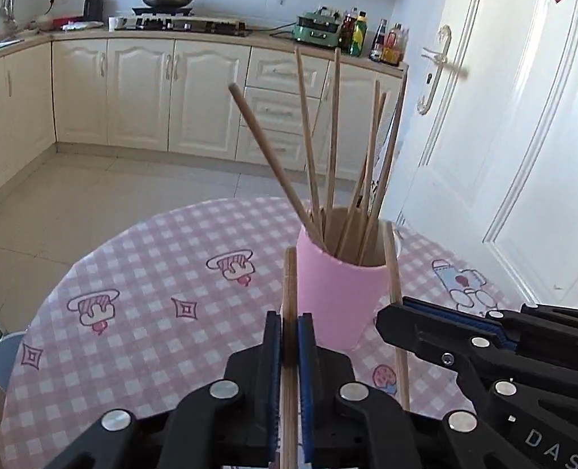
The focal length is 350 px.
The distance from the camera to the spot at <71, 383> is 22.1 cm.
Depth-wise, the spot at <111, 6> exceeds the spot at <49, 257> by 57.9 cm.
Between the spot at <219, 43> and the spot at <480, 455>, the one lying at greater depth is the spot at <219, 43>.
The camera sees the spot at <482, 119> at a depth of 62.4 cm.
